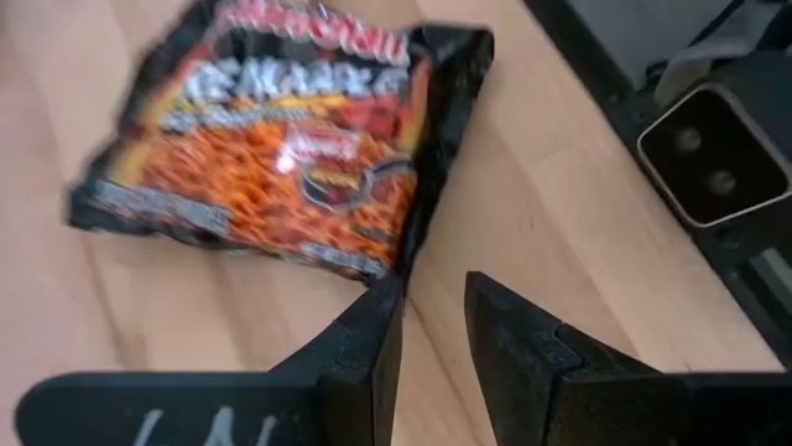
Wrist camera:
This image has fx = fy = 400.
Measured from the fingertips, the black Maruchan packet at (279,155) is 8cm away.
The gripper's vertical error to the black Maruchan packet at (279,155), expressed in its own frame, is 3cm up.
